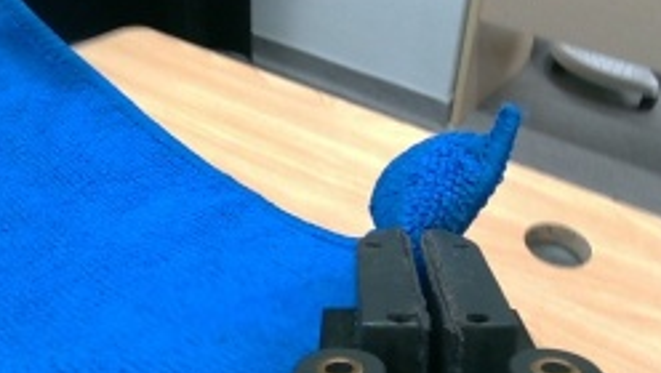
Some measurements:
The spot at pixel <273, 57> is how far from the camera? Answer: 2.02 meters.
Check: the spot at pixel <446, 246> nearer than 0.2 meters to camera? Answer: Yes.
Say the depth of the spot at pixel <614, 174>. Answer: 1.54 meters.
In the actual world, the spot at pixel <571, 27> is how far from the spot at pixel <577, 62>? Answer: 0.49 meters.
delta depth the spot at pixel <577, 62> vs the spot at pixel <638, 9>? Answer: 0.56 meters.
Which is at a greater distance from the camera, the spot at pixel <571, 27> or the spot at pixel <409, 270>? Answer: The spot at pixel <571, 27>.
